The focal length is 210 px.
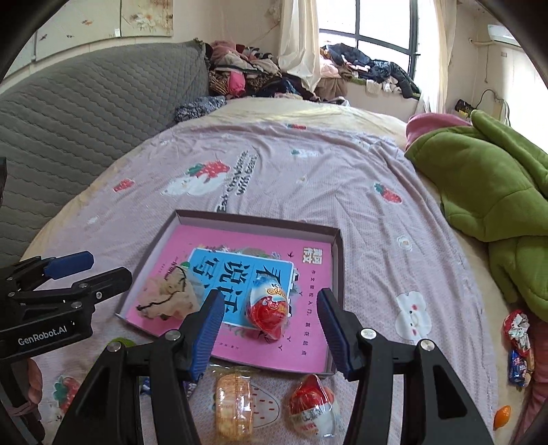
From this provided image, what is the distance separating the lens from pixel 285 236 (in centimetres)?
34.8

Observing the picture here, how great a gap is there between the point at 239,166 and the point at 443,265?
51.1 cm

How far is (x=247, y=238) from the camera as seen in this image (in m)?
0.350

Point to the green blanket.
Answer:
(490,192)

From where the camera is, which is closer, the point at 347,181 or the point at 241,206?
the point at 241,206

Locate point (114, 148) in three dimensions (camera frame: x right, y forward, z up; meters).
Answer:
(-0.671, 0.650, 0.389)

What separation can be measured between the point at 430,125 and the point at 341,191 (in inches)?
17.34

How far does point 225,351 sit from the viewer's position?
226mm

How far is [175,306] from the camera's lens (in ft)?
0.716

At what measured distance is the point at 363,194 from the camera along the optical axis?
1.408ft

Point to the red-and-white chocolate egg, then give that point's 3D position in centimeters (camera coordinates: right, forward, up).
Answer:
(269, 308), at (-0.3, 21.8, -7.4)

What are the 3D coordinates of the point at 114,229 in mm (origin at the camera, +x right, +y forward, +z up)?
(-344, 365, 23)

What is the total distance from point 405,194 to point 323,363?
0.431 m

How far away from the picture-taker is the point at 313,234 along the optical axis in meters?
0.340

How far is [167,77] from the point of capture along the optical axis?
2.752ft

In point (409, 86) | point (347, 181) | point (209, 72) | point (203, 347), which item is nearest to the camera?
point (203, 347)

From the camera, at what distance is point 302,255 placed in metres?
0.323

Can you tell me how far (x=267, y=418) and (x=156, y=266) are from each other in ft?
0.910

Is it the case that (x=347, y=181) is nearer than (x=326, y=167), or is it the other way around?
(x=347, y=181)
